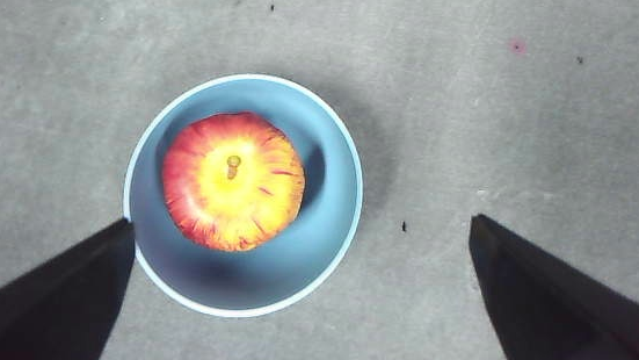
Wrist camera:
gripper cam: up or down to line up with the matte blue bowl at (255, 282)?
down
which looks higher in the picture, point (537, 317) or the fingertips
the fingertips
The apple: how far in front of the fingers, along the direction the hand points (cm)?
12.3
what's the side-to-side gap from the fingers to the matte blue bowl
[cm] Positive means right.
-2.5
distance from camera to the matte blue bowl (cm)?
26.6
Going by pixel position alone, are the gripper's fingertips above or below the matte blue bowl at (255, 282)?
above
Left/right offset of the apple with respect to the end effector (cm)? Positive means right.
-3.5
